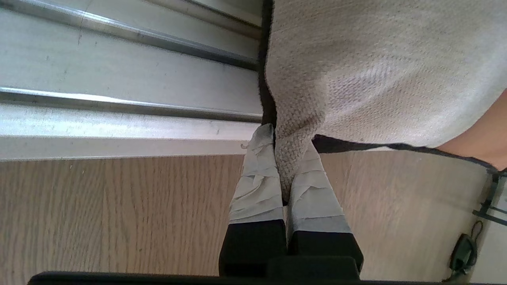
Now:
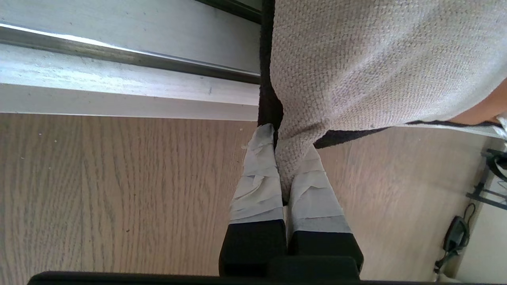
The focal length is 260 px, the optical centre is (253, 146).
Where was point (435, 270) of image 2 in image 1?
out of view
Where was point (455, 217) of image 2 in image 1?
[462, 234]
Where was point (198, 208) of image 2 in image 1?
[204, 228]
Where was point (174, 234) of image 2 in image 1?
[182, 253]
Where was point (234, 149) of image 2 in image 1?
[238, 174]
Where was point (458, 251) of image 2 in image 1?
[466, 271]
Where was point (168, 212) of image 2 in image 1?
[176, 233]
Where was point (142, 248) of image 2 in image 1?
[152, 266]
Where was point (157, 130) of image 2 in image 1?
[169, 159]
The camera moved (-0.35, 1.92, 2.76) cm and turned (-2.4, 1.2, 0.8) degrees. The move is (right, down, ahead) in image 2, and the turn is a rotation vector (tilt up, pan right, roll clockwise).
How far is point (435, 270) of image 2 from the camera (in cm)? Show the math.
Same point in image 1: out of view, so can't triangulate
Estimated depth ≈ 160.1 cm
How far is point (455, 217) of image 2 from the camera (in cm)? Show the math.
Same point in image 1: (462, 234)
Lens distortion: small
With the camera's turn undone = (462, 234) rotated by (2.4, -1.2, -0.8) degrees = (452, 218)
Shift in x = 452 - 455 = -3 px, too small to triangulate
Estimated depth ≈ 158.8 cm
